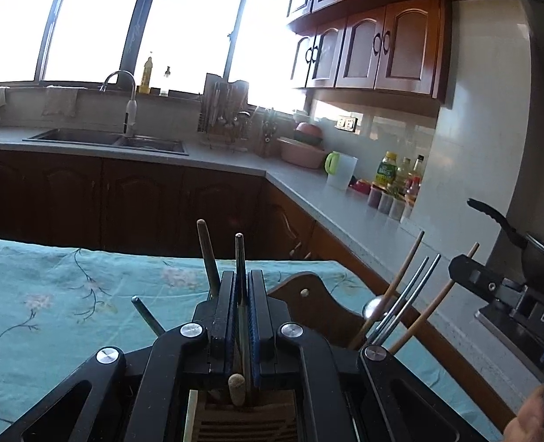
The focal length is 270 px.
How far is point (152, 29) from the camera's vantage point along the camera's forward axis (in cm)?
132.3

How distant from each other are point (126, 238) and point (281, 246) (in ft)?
2.281

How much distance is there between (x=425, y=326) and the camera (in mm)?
445

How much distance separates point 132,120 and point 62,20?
3.406 ft

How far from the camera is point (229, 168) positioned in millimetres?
1162

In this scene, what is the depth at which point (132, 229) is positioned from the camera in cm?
110.9

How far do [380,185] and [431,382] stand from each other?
0.848m

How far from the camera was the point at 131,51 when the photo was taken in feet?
4.343

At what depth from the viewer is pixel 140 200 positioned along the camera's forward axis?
107.1cm

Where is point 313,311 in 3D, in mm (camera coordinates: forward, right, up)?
(203, 33, -70)

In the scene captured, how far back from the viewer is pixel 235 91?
140.8cm

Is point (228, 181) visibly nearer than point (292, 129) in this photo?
Yes

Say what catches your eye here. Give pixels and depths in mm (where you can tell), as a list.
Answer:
- wooden holder [247, 423]: 156 mm
- dark chopstick [238, 255]

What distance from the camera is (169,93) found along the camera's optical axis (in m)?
1.459

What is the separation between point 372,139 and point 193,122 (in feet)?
3.401

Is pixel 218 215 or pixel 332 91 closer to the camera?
pixel 218 215

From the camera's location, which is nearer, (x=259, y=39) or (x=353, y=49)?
(x=353, y=49)

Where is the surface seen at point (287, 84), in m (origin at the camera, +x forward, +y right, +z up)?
(1.662, 0.123, 0.907)
